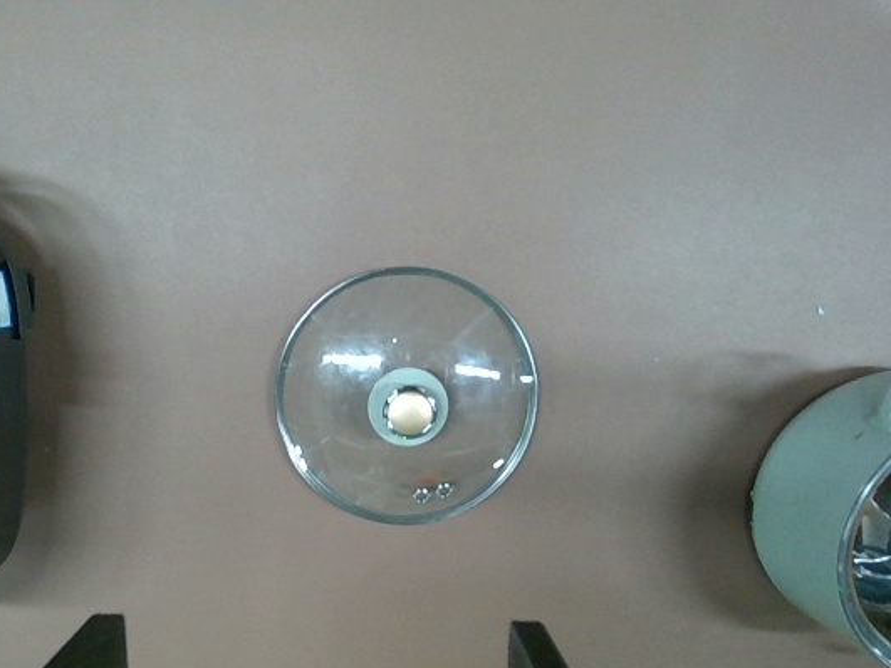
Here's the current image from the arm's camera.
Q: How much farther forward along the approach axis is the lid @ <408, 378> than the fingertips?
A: 40.3 centimeters.
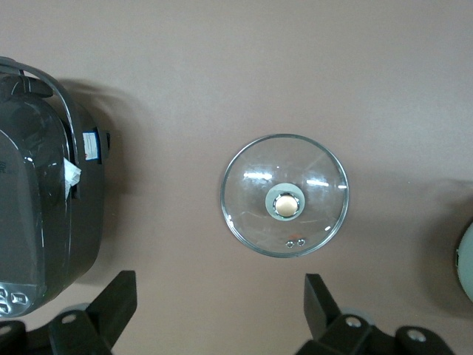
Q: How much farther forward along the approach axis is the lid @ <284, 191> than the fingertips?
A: 33.6 centimeters.
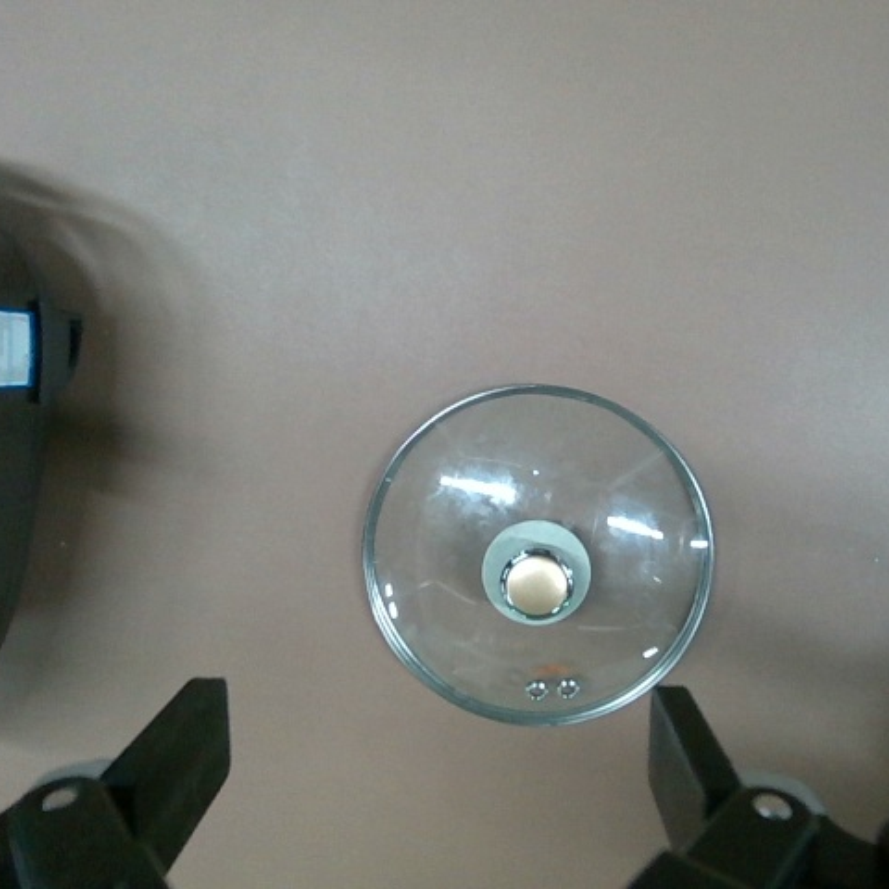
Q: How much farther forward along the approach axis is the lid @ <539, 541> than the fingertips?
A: 29.2 centimeters.
